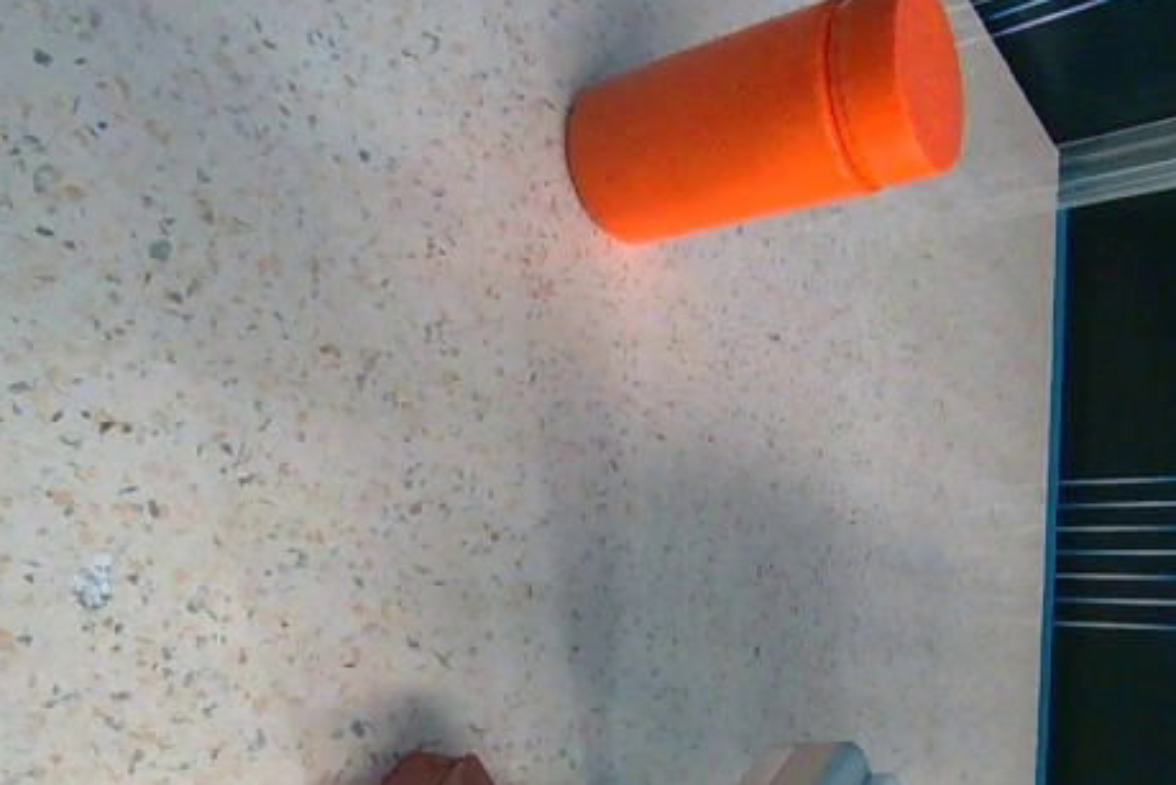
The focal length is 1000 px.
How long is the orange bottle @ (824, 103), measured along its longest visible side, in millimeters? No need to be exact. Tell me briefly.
Maybe 116 millimetres.
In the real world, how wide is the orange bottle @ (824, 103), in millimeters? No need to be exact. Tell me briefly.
50 millimetres, roughly.
